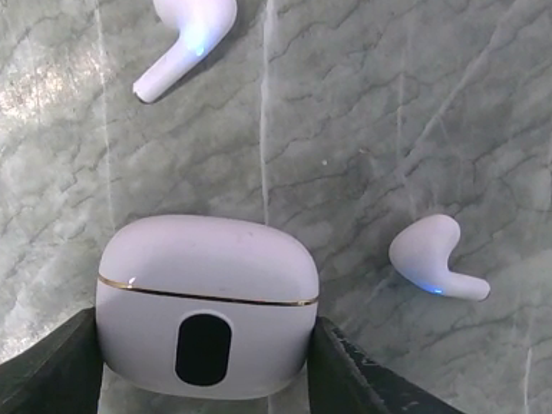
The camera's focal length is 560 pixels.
line length the spot at [122, 400] to the spot at [386, 198] (centimetres) = 9.2
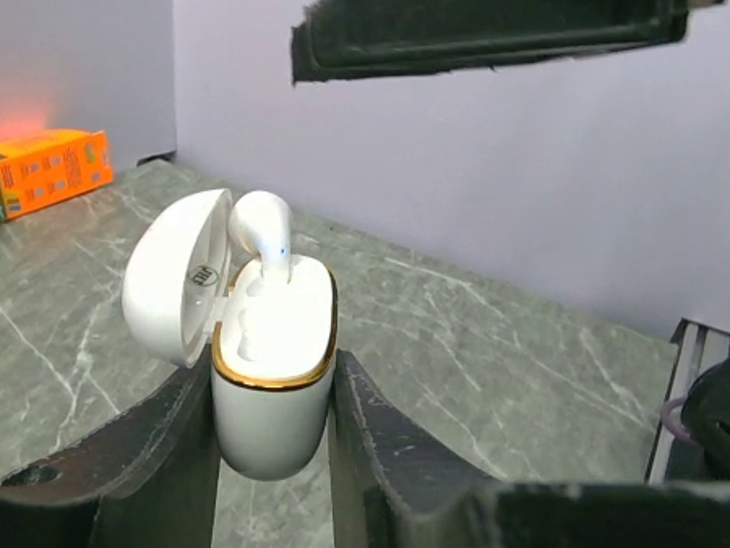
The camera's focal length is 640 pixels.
line length the spot at [46, 255] to the spot at [119, 86] (centimetres) = 29.2
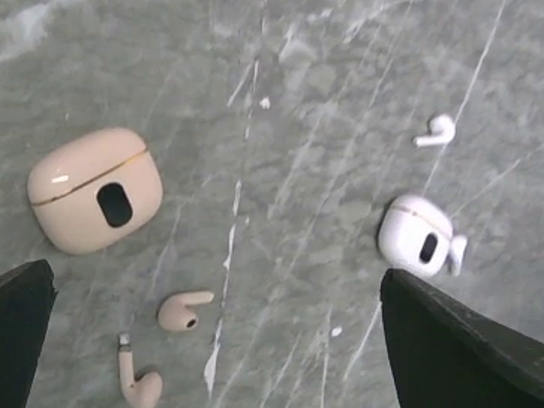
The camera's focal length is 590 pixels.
line length the spot at [257, 279] to the spot at [283, 150] (centimetres) = 7.0
